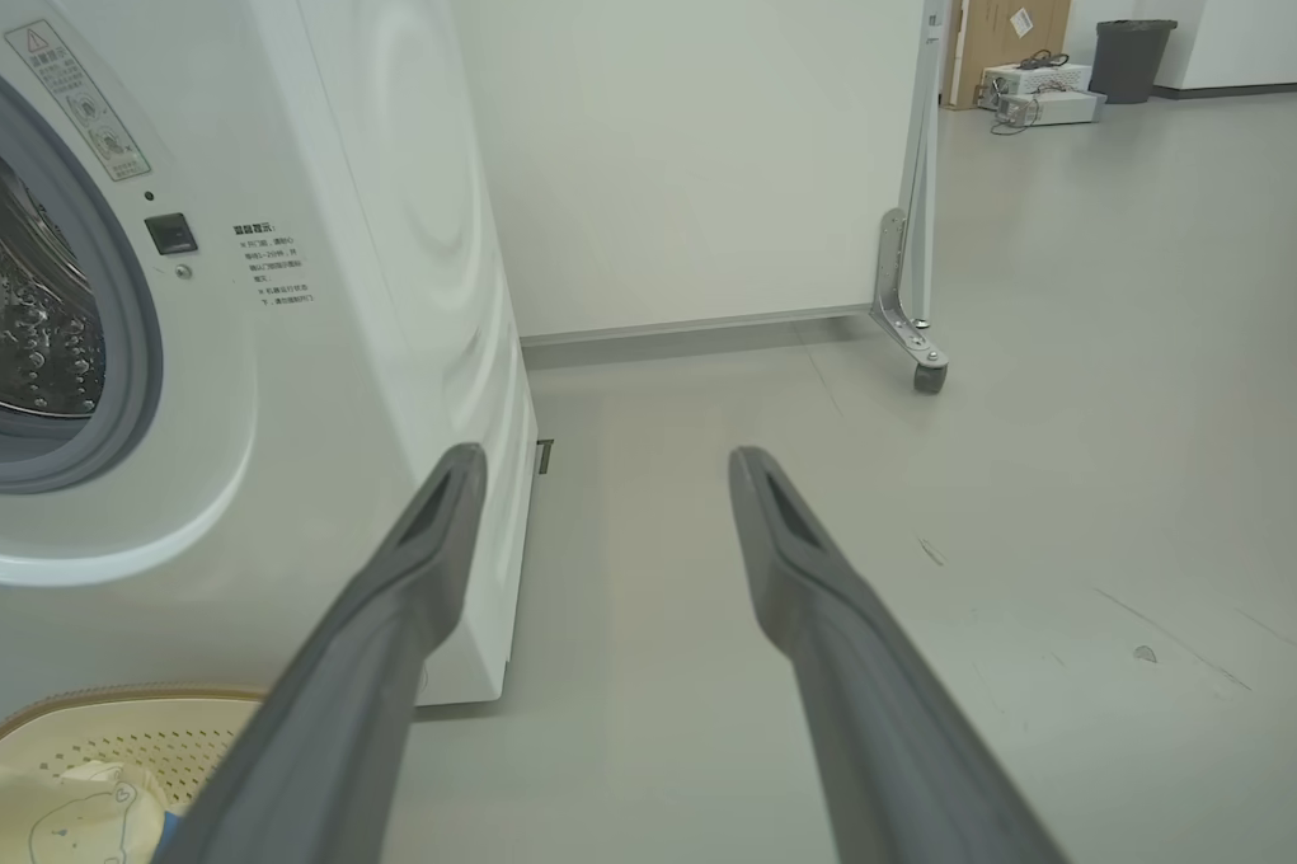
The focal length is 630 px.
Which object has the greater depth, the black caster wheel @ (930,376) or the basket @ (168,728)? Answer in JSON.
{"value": "black caster wheel"}
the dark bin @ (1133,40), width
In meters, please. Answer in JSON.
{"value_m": 0.22}
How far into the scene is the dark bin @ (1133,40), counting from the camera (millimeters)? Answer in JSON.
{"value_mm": 2162}
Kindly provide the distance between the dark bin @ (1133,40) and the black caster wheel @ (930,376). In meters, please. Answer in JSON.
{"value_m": 2.37}
